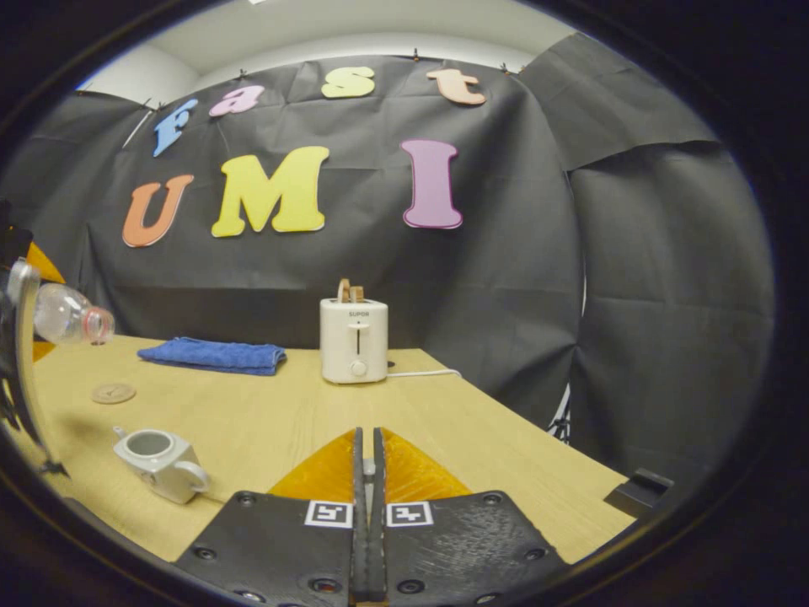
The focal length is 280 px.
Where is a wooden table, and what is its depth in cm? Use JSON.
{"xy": [268, 421], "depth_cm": 35.1}
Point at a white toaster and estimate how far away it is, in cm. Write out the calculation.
Position in the image: (354, 340)
Edge pixels: (320, 341), (387, 341)
Apparent span = 387 - 320 = 67 px
Physical span ≈ 12.9 cm
Depth = focal length * physical span / apparent span = 280 * 12.9 / 67 = 53.9 cm
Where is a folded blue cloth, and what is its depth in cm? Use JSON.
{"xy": [213, 354], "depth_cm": 57.1}
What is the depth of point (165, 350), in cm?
56.4
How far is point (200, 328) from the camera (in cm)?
76.1
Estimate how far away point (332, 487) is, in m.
0.083
